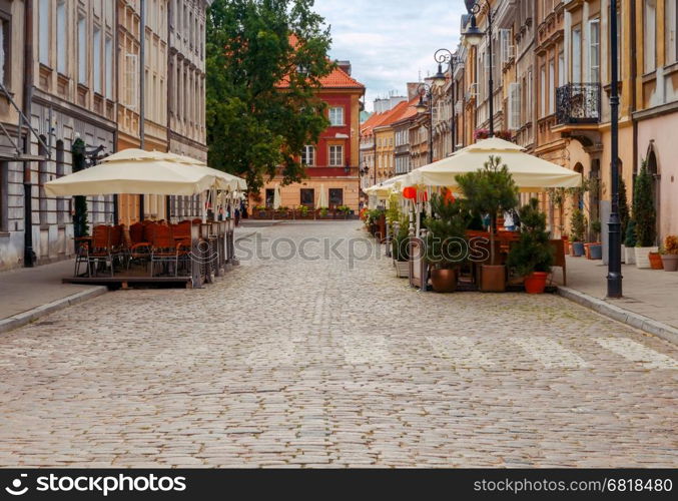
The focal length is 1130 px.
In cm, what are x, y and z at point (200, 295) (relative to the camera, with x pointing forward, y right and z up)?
(2028, -247, -80)

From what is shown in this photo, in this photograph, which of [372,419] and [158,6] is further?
[158,6]

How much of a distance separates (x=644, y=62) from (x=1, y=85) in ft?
50.5

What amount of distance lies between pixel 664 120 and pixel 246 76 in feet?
161

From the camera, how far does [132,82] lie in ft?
133

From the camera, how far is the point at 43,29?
28.2 meters

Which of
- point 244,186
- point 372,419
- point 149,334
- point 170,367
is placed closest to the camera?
point 372,419

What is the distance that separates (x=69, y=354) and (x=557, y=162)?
28079 millimetres

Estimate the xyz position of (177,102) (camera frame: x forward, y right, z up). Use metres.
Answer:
(53.28, -7.58, 6.94)

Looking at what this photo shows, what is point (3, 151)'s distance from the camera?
78.5 ft

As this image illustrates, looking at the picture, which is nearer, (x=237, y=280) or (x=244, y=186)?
(x=237, y=280)

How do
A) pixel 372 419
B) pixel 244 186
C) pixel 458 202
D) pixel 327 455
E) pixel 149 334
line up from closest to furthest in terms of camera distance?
pixel 327 455
pixel 372 419
pixel 149 334
pixel 458 202
pixel 244 186

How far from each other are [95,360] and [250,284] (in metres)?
11.6

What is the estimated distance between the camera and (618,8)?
30125 millimetres

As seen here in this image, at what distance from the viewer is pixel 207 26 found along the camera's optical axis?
72.5 m

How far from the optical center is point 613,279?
1747 cm

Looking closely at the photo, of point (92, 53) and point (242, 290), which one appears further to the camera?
point (92, 53)

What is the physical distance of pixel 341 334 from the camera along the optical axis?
13.6 meters

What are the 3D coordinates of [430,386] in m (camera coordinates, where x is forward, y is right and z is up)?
(9.48, 0.76, -1.13)

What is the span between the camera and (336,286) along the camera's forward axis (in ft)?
72.8

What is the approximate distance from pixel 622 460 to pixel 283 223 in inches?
2890

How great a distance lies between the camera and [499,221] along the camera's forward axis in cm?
2398

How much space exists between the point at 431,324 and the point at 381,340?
6.72 feet
